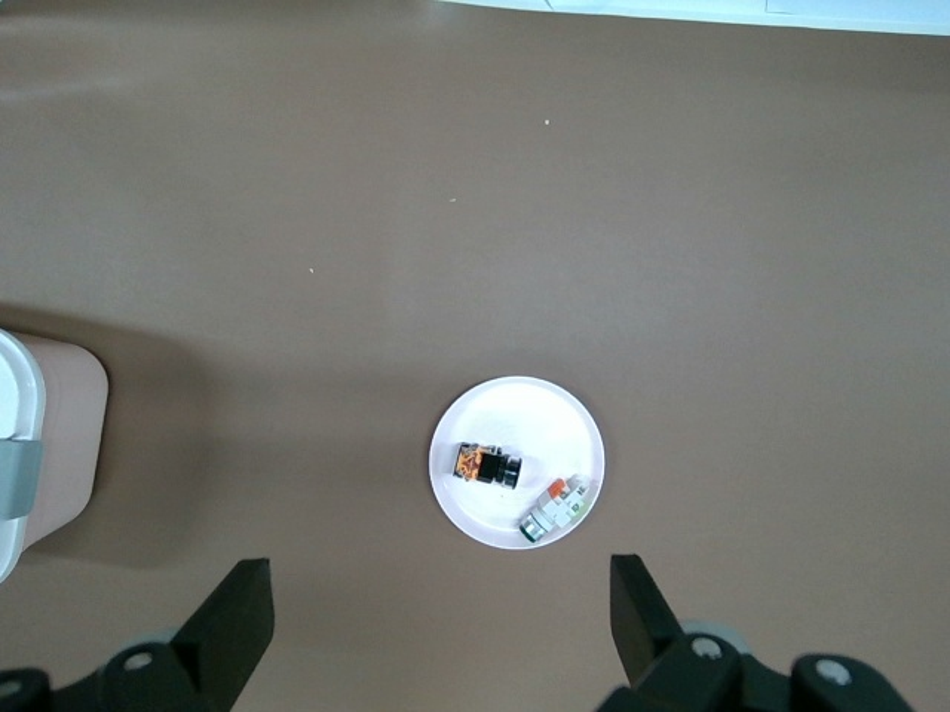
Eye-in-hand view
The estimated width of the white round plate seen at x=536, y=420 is 7 inches.
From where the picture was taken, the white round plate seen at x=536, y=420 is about 24 inches away.
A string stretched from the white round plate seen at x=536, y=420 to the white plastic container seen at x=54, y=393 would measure 18 inches.
